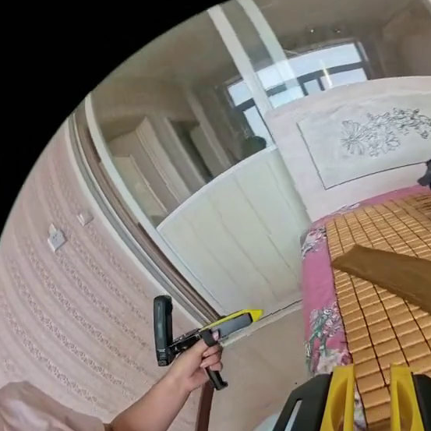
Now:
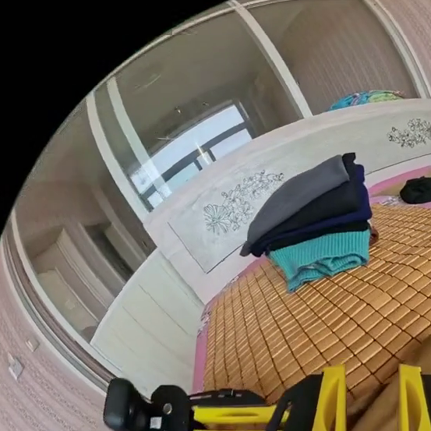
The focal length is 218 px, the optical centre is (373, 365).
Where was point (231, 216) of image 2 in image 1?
[371, 140]
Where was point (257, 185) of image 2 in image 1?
[407, 121]
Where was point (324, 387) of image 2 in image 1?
moved
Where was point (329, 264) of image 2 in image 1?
out of view
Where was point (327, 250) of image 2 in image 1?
out of view
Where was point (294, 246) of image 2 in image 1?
out of view
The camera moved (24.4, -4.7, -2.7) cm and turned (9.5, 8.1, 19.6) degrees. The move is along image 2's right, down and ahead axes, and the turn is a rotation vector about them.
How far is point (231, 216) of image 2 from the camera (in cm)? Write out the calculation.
In image 1: (371, 140)
Lens distortion: too large to triangulate
Estimated depth ≈ 67.3 cm
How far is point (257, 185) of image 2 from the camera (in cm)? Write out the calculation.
In image 1: (407, 121)
Lens distortion: too large to triangulate
Estimated depth ≈ 65.6 cm
